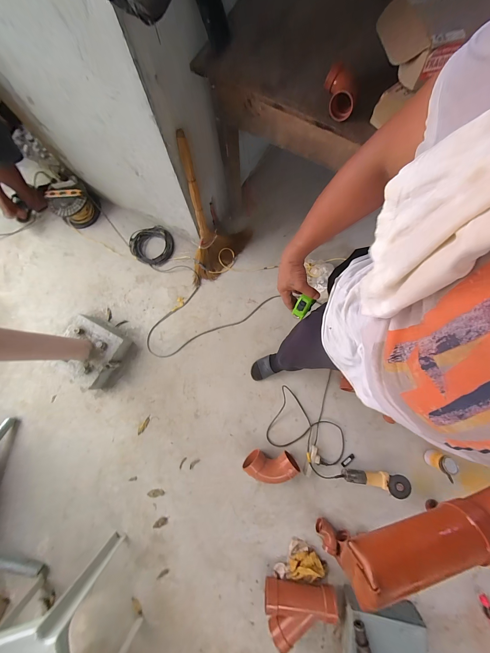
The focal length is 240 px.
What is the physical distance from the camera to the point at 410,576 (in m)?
0.47

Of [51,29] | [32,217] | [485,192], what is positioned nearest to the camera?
[485,192]

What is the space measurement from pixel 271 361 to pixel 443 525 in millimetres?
792

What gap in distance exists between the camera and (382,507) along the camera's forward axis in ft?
3.75

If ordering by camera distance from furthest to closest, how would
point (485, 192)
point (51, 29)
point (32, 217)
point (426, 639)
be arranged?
1. point (32, 217)
2. point (426, 639)
3. point (51, 29)
4. point (485, 192)

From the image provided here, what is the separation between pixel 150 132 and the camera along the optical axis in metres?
0.75

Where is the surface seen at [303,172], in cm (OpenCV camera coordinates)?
(32.3, -86.1, 131.6)

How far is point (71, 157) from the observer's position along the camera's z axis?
1.13 m

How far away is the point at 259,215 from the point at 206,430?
4.101 feet

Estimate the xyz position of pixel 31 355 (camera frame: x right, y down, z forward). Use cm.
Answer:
(-76.1, 10.4, 84.0)

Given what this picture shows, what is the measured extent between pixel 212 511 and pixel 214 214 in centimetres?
151.0

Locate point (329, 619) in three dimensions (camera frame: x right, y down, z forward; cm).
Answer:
(33.7, 116.4, 93.8)

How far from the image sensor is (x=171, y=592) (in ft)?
3.33

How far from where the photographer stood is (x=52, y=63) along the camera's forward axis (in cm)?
69.7

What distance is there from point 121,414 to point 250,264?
41.40 inches

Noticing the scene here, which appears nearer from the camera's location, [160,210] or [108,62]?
[108,62]

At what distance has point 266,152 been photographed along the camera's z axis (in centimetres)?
134.1

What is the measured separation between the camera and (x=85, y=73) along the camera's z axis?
666 millimetres

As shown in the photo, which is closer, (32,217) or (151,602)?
(151,602)

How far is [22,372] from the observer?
1.20 m

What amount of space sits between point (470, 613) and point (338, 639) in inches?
22.46

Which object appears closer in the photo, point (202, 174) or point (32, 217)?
point (202, 174)

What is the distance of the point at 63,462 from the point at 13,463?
22.8 cm
